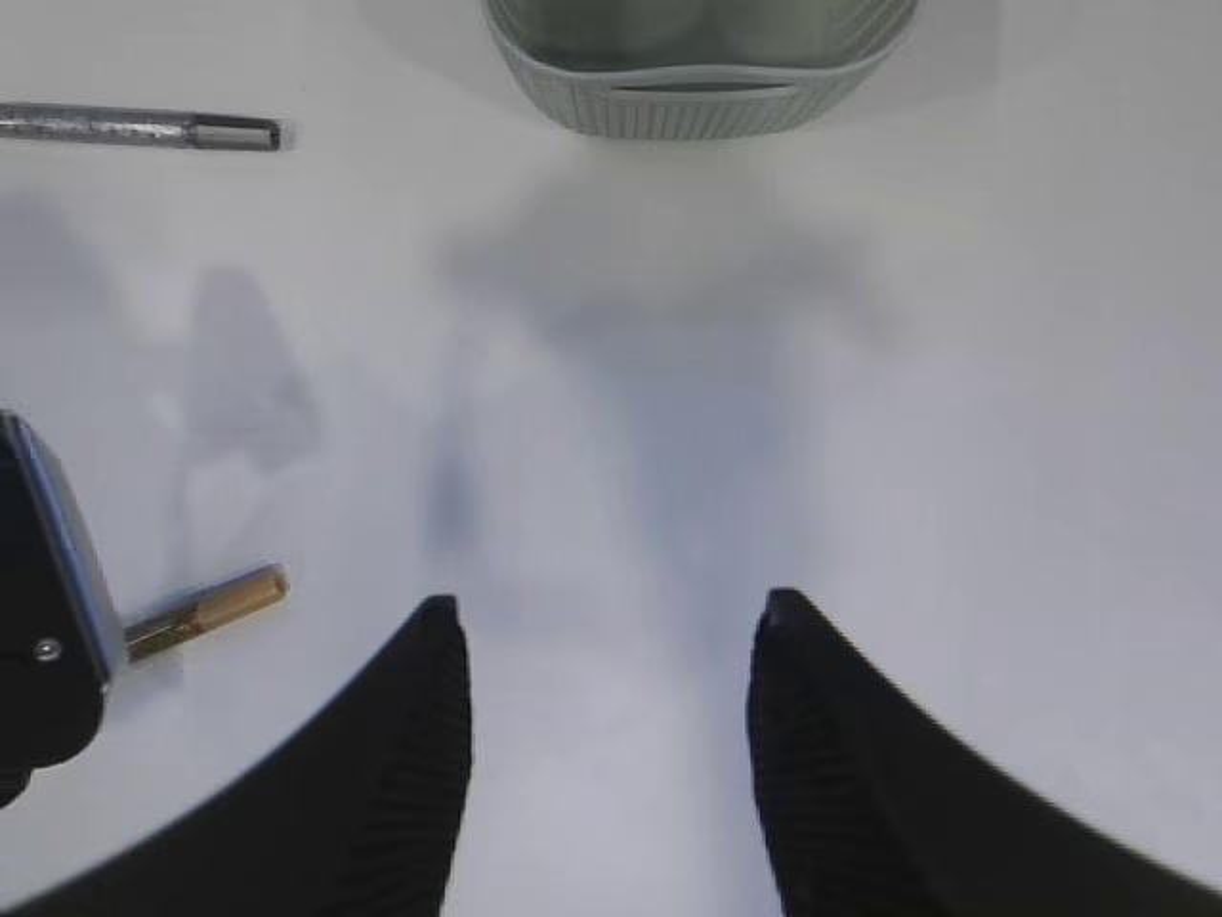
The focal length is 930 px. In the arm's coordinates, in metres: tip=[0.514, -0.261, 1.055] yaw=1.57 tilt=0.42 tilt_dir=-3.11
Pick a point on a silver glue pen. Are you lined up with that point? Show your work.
Silver glue pen: at (23, 119)
Where the gripper would land: (601, 476)
Offset right in the picture ~ -0.236 m
Offset up in the picture ~ 0.146 m
Picture right, in the arm's axes = (cos(yaw), sin(yaw)) = (cos(1.57), sin(1.57)) = (0.001, 1.000)
Picture up, in the arm's axes = (-sin(yaw), cos(yaw)) = (-1.000, 0.001)
Move = offset right * picture right + offset up * picture up = -0.236 * (0.001, 1.000) + 0.146 * (-1.000, 0.001) = (-0.146, -0.236) m
New position = tip + move = (0.514, -0.261) + (-0.146, -0.236) = (0.368, -0.497) m
Distance to move = sqrt((-0.146)**2 + (-0.236)**2) = 0.278 m
Lined up (within 0.02 m)? 0.278 >= 0.02, so no
